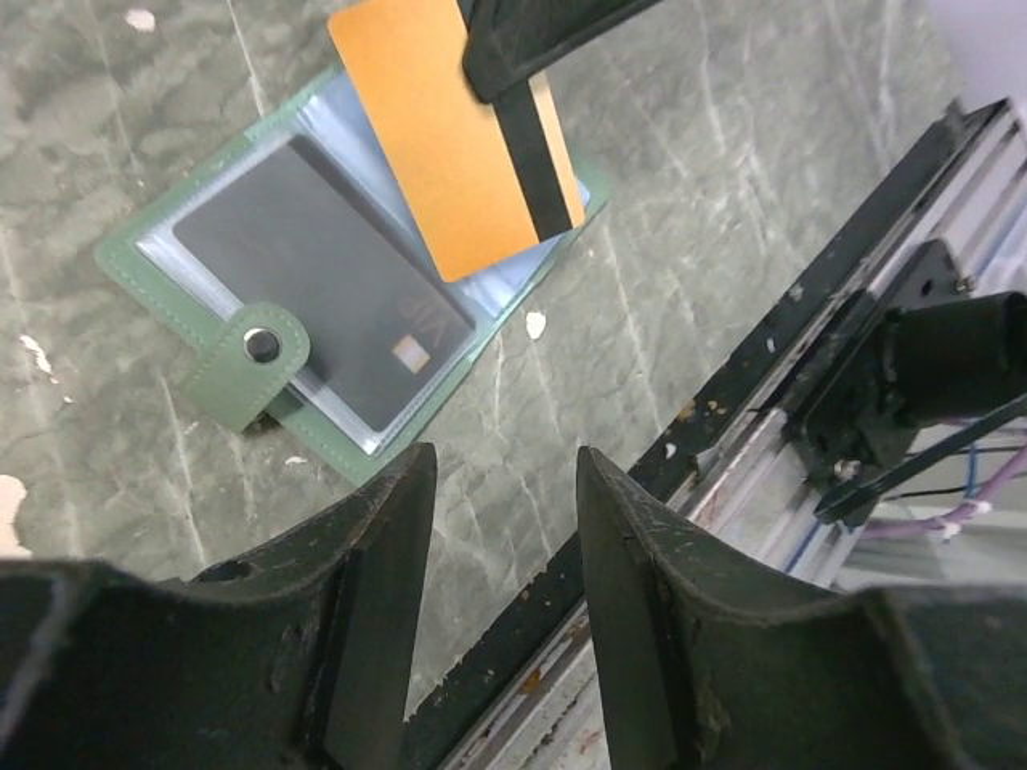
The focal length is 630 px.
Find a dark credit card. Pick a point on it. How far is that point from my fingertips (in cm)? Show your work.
Where the fingertips would meet: pixel (517, 468), depth ≈ 14.9 cm
Dark credit card: pixel (286, 236), depth ≈ 19.5 cm
Ahead = object depth - fingertip depth = 19.5 - 14.9 = 4.6 cm
Right of the fingertips ≈ -7.2 cm
Down from the fingertips ≈ -6.6 cm
Total distance = √(ahead² + right² + down²) = √(4.6² + (-7.2)² + (-6.6)²) = 10.8 cm
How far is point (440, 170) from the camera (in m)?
0.194
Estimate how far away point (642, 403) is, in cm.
26.8
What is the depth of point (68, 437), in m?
0.168
